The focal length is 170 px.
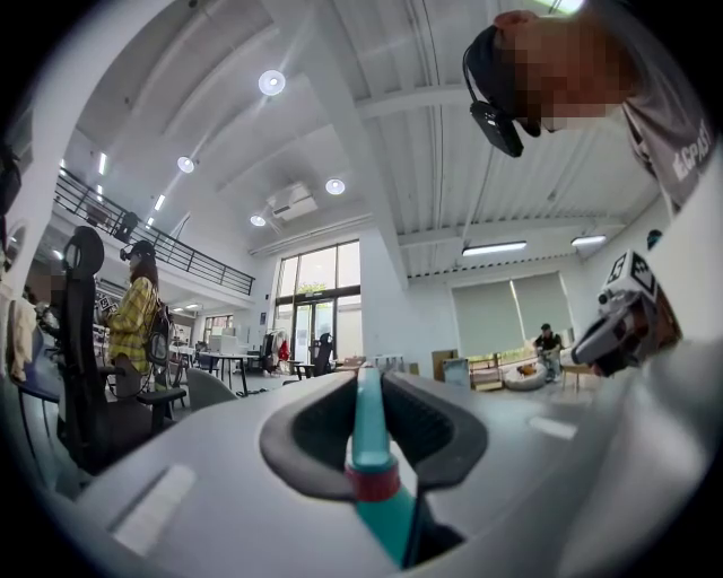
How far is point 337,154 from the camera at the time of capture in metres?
3.826

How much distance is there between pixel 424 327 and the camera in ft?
13.322

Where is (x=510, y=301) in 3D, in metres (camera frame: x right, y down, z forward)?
(3.793, 0.351, 3.683)

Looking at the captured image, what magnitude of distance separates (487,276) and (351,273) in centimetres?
395.4

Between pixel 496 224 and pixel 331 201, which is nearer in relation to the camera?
pixel 496 224

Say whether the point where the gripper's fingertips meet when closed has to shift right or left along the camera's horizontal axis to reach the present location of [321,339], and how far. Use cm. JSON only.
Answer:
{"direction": "left", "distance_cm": 66.3}

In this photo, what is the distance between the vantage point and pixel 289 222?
5950mm

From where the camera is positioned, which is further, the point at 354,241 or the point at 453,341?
the point at 354,241

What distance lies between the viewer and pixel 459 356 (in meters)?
3.668

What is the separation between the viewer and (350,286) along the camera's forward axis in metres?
5.254

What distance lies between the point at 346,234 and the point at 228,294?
15.169 feet

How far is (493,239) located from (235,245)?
810.7 cm

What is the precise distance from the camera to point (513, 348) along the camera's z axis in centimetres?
335.6

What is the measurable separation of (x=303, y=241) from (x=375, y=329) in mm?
4189

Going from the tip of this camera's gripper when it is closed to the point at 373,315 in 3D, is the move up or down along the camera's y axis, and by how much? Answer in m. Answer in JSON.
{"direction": "down", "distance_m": 0.668}

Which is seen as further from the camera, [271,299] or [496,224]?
[271,299]

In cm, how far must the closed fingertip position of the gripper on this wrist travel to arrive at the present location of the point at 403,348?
427.9

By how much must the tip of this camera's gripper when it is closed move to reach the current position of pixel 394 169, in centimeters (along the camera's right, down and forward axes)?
(29.7, -131.7, 146.3)

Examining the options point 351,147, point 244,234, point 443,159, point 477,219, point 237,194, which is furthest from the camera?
point 244,234

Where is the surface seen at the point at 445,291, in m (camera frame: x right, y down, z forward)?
(2.071, 0.082, 4.178)

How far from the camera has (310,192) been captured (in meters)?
4.586

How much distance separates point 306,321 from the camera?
5.366m

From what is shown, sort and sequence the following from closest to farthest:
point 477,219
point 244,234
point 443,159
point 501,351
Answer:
1. point 443,159
2. point 477,219
3. point 501,351
4. point 244,234

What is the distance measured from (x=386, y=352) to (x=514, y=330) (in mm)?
3378

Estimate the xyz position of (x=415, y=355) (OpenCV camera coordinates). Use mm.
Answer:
(1202, 1628, 3910)

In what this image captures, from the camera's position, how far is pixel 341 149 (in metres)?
3.693

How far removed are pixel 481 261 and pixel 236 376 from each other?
7.279 m
